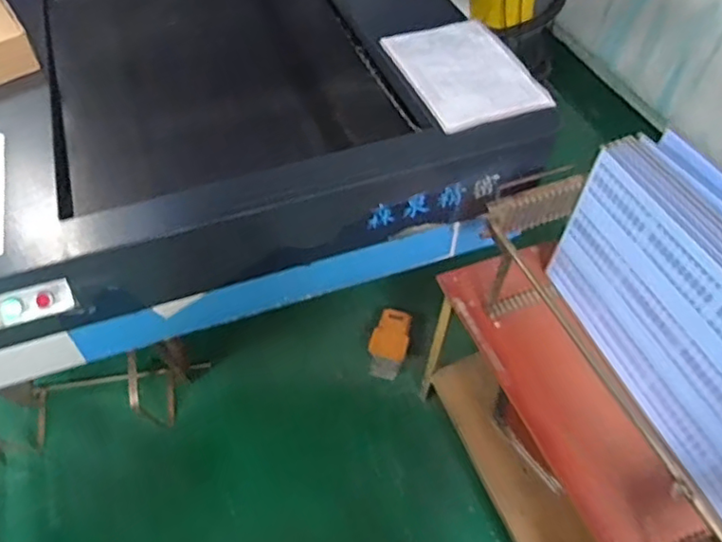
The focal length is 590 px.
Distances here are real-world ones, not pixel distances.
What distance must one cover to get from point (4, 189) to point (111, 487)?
85.6 centimetres

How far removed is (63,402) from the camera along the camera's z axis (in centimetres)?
162.3

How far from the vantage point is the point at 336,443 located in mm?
1607

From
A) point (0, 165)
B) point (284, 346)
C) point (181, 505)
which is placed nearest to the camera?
point (0, 165)

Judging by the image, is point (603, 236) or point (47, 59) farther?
point (47, 59)

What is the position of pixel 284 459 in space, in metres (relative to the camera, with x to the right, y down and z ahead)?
(-0.207, 0.493, 1.577)

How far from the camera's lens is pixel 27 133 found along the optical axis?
3.444ft

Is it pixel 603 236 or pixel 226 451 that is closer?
pixel 603 236

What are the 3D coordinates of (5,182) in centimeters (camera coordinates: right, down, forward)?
(-61.9, -15.4, 97.2)

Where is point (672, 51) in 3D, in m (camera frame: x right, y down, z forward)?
(0.980, -0.702, 1.969)

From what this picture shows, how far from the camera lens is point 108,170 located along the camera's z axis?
3.413ft

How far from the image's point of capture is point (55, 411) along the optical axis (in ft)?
5.257

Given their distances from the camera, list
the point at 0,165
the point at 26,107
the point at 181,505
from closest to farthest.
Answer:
the point at 0,165, the point at 26,107, the point at 181,505

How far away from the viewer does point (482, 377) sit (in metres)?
1.519

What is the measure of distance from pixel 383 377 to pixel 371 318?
0.644ft

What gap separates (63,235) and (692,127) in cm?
178.0

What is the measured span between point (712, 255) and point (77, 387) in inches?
61.29

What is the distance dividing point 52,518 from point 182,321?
0.737 m

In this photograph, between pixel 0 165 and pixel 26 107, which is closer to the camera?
pixel 0 165

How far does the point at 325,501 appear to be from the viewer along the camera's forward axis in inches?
58.81

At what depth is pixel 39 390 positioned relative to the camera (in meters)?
1.608

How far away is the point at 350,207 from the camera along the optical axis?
1067 mm

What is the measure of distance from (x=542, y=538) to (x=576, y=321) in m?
0.477
